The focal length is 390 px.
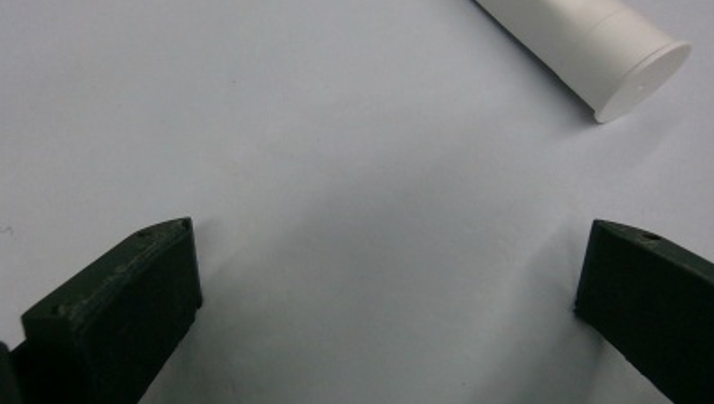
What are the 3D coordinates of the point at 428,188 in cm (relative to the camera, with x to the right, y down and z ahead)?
(2.0, -0.4, 11.2)

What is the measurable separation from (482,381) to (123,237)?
99 millimetres

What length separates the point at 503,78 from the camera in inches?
5.15

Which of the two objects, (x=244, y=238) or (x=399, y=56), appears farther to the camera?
(x=399, y=56)

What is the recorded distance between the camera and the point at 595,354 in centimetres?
9.2

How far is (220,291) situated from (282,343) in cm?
2.1

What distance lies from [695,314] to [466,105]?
82 millimetres

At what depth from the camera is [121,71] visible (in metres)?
0.131

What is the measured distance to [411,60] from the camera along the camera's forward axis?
0.440 feet

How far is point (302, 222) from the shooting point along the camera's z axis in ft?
0.352

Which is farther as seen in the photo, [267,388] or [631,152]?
[631,152]

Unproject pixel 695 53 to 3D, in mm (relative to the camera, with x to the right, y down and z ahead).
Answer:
(117, -52, 136)

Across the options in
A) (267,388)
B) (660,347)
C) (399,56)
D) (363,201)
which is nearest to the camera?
(660,347)

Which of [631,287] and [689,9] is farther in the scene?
[689,9]

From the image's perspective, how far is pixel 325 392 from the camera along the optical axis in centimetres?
8.8

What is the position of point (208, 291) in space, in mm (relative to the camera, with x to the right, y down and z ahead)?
(-38, 23, 99)

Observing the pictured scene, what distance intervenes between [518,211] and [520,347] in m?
0.036

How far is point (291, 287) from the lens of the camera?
0.326 feet

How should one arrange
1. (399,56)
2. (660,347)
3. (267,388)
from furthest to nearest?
(399,56), (267,388), (660,347)

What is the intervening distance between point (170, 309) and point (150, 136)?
0.227 ft

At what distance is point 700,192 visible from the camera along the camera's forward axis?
0.112 metres

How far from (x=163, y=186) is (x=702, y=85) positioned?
174 millimetres

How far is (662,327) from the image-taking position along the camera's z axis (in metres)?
0.067
